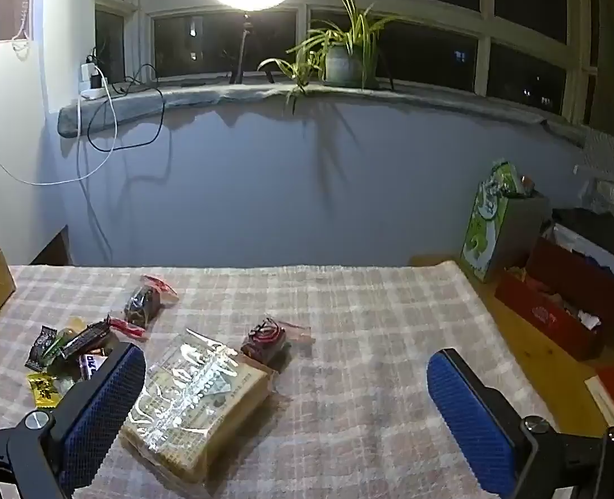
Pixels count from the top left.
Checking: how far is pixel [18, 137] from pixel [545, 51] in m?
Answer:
2.236 m.
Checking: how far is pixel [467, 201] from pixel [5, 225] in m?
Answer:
1.140 m.
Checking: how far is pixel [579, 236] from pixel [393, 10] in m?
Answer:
1.198 m.
